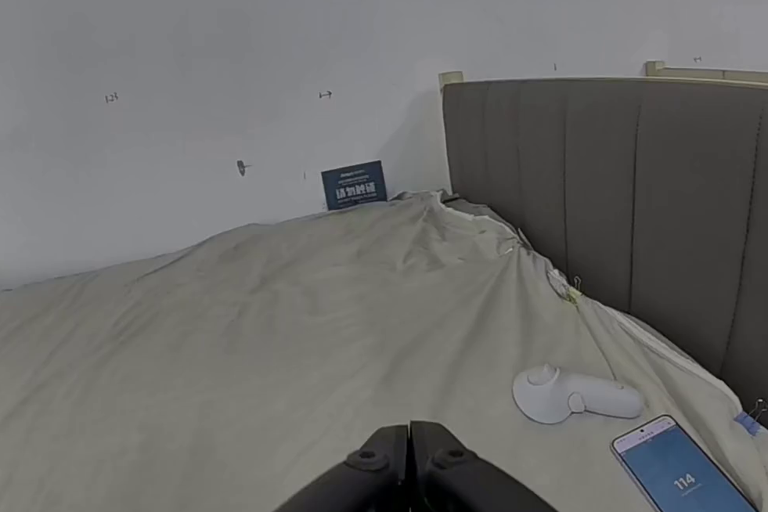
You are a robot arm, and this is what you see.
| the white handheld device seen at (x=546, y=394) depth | 413 millimeters |
